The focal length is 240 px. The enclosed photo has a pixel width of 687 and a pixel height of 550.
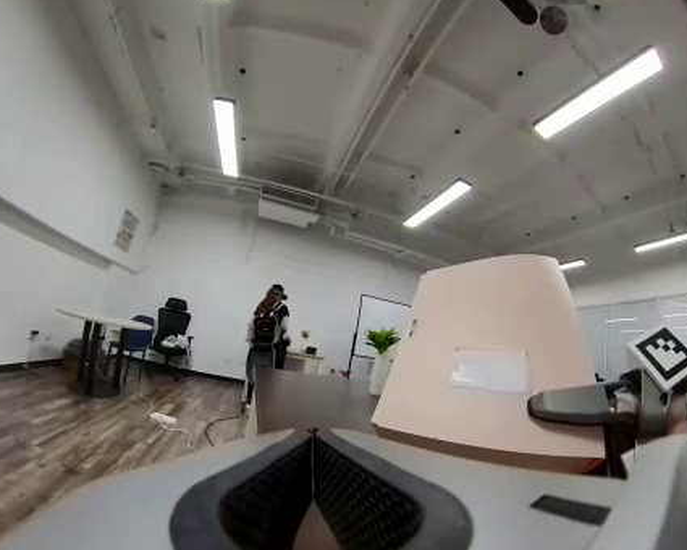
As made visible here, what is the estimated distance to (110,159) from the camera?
2087 mm

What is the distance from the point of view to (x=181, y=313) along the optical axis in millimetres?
3321

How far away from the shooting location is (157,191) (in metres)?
3.418

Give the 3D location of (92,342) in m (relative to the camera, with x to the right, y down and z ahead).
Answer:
(-2.276, 0.557, 1.504)

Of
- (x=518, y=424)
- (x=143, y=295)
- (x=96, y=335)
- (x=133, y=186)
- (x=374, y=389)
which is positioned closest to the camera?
(x=518, y=424)

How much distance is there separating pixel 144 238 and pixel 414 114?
437.8 cm

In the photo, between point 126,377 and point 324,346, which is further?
point 324,346

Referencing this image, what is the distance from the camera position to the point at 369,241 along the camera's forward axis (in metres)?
4.395

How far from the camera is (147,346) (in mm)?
2552

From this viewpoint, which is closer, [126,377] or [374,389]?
[374,389]

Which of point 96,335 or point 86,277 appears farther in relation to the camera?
point 86,277

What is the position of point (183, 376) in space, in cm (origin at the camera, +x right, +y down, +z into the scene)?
(-245.5, 153.1, 307.6)

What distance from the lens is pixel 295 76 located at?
226.4cm

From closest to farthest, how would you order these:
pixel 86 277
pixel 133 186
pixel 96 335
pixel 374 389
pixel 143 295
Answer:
pixel 374 389 → pixel 96 335 → pixel 86 277 → pixel 133 186 → pixel 143 295

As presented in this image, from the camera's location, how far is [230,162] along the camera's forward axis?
2.740 metres

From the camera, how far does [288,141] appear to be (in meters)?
3.206

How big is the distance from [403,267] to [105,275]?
5075 mm

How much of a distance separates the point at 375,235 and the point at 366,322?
176.2 centimetres

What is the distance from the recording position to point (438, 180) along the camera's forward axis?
12.434 ft

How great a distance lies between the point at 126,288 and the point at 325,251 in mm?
3456

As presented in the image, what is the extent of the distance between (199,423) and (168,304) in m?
2.234

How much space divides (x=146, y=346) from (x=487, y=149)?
17.129ft

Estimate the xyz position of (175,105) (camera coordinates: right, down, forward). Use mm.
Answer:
(-1978, -2163, 2321)
